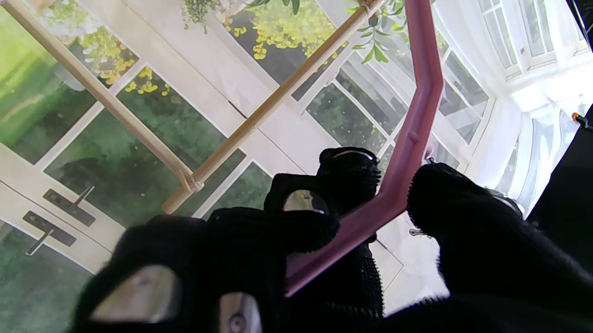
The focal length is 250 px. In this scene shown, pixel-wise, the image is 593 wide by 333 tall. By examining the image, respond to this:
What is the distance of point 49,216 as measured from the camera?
364 millimetres

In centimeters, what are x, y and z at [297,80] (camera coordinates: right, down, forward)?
(1.2, -9.5, 27.2)

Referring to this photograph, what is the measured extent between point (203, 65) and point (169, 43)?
57mm

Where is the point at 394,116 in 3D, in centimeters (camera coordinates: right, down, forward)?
(21.6, -10.3, 50.6)

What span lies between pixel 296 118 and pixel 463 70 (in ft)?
1.481

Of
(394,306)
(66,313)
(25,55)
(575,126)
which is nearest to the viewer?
(25,55)

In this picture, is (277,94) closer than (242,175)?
Yes

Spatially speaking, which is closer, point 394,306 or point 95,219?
point 95,219

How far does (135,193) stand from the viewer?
391mm

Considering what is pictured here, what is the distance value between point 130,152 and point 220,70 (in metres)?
0.189

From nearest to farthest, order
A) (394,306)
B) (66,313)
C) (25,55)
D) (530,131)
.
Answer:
(25,55)
(66,313)
(394,306)
(530,131)

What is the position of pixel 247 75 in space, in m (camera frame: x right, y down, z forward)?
(-0.066, -0.156, 0.426)

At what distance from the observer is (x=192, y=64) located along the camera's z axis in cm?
39.9

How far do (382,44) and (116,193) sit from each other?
0.557 meters

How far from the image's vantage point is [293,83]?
0.273 m

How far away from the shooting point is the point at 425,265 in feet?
1.777

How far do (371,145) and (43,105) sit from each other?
20.67 inches

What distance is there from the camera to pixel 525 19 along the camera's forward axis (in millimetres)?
625

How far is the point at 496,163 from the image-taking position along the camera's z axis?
0.600m

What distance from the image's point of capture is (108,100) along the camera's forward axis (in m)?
0.267

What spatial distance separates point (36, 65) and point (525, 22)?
101.9 cm

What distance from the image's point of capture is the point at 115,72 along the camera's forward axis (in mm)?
368

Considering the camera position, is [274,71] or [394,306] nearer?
[274,71]
